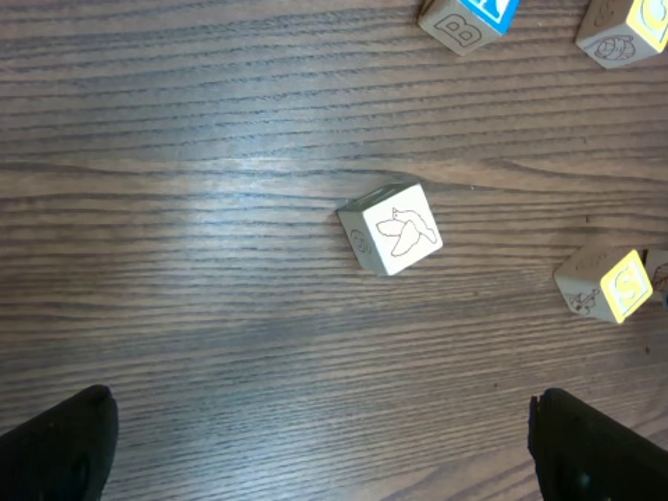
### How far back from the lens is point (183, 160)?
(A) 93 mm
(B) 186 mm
(B)

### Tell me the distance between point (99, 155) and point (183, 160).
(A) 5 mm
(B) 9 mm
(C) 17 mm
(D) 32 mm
(D)

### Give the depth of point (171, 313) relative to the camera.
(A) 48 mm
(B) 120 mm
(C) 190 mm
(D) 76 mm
(C)

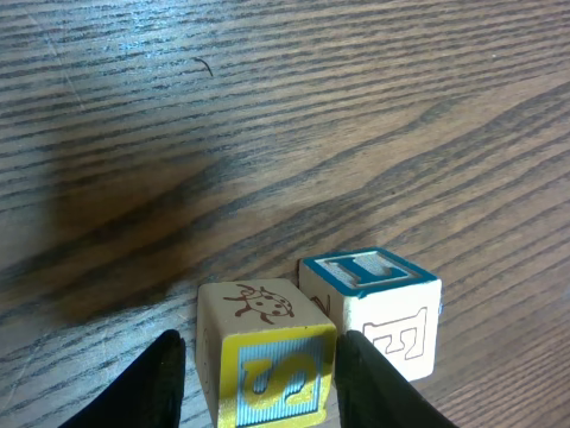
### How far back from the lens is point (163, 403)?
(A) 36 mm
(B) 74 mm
(B)

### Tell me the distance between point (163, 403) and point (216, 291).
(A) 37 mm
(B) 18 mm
(A)

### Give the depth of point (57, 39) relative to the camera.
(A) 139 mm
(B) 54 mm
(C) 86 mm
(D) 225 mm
(C)

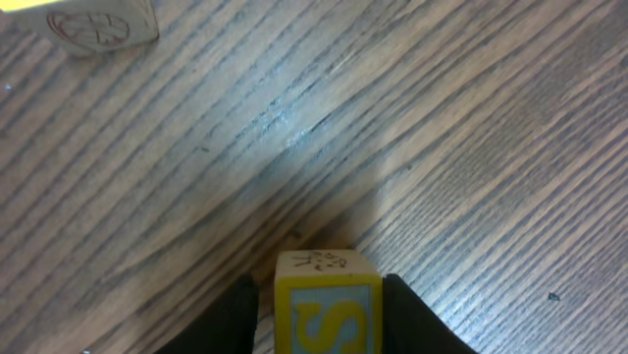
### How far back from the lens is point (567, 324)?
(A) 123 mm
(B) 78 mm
(A)

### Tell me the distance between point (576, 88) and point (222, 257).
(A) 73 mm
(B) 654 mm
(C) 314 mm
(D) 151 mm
(D)

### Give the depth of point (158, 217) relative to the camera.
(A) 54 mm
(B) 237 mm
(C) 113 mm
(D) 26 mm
(C)

